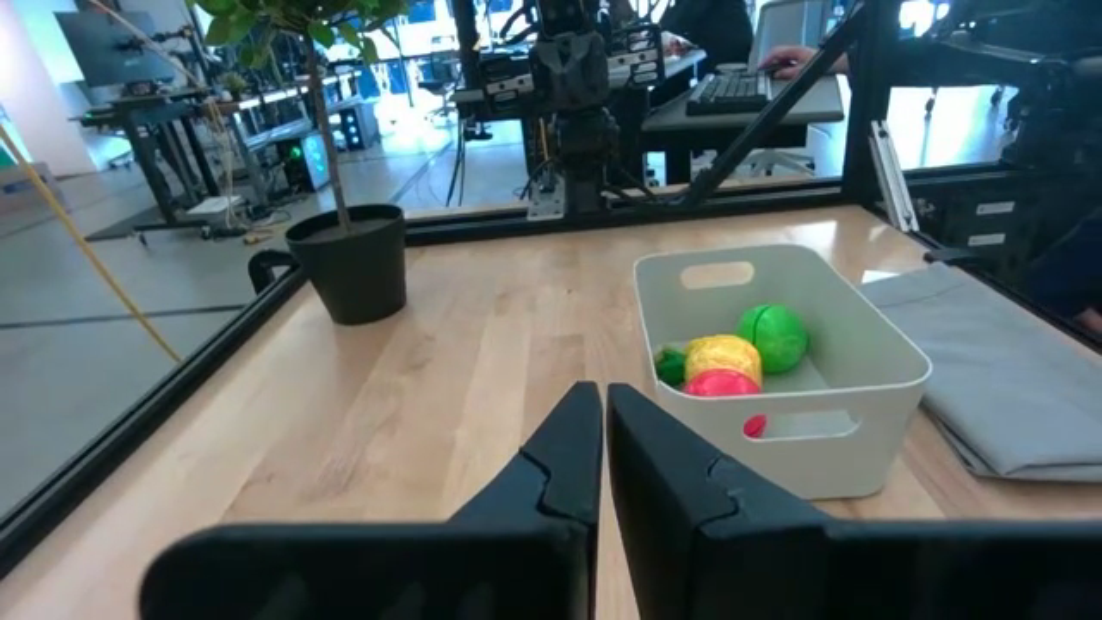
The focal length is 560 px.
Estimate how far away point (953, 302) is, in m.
0.460
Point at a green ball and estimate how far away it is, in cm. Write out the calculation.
Pixel: (770, 326)
Edges: (755, 307), (795, 363)
Apparent size = sqrt((795 - 755)**2 + (363 - 307)**2) = 69 px
True size ~ 4.8 cm
Depth = focal length * true size / apparent size = 560 * 4.8 / 69 = 39.0 cm
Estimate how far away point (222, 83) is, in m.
3.873
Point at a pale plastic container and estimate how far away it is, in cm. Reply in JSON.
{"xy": [835, 405], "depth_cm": 26.9}
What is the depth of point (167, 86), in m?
3.675
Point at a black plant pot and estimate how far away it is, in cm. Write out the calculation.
Pixel: (353, 264)
Edges: (306, 276), (404, 255)
Apparent size = sqrt((404 - 306)**2 + (276 - 255)**2) = 100 px
True size ~ 9.6 cm
Depth = focal length * true size / apparent size = 560 * 9.6 / 100 = 53.8 cm
